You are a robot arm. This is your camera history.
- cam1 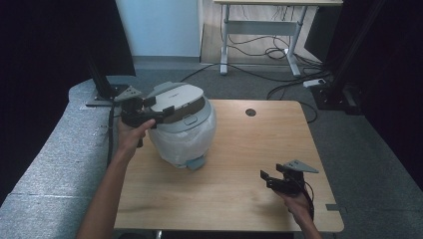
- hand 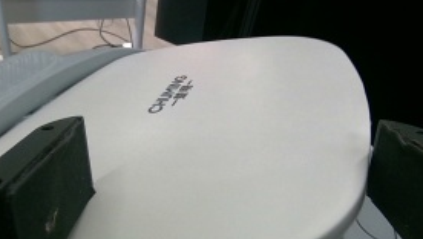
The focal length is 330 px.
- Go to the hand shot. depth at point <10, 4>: 1.55 m
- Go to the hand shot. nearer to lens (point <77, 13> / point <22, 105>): point <22, 105>
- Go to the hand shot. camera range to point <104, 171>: 0.10 m
